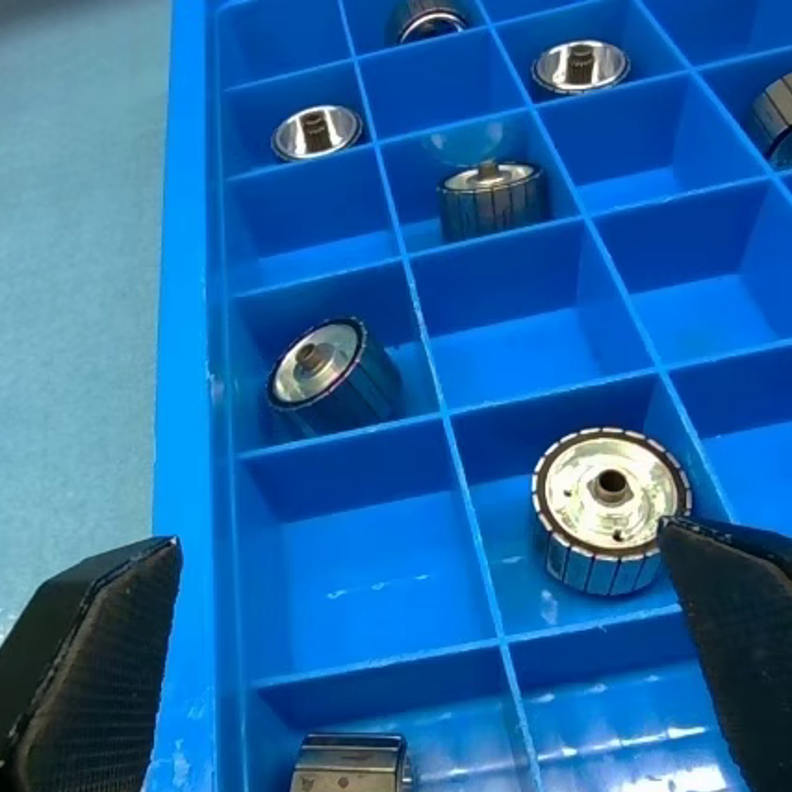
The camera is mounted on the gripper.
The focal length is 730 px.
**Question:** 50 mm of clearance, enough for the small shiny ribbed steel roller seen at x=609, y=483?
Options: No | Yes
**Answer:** Yes

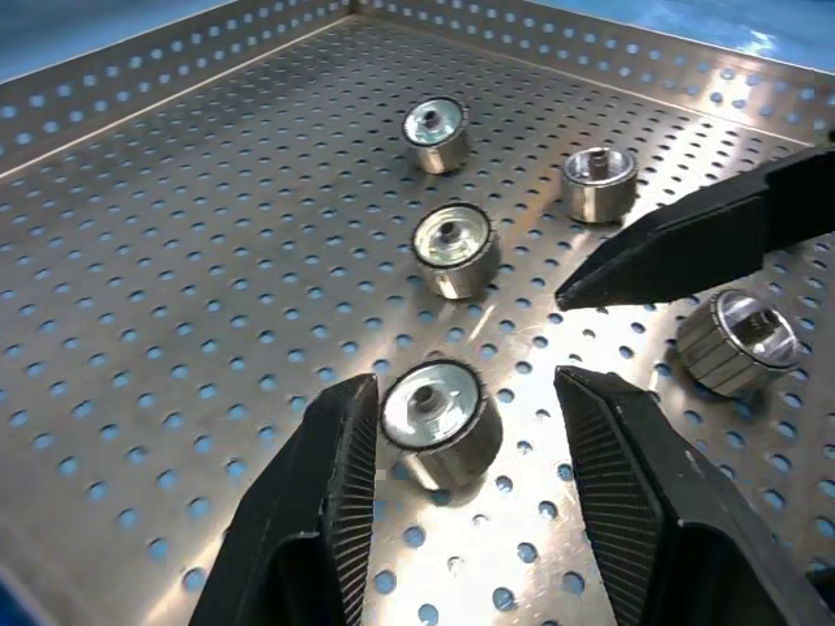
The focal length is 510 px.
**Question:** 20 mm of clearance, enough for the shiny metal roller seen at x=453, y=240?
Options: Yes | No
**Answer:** No

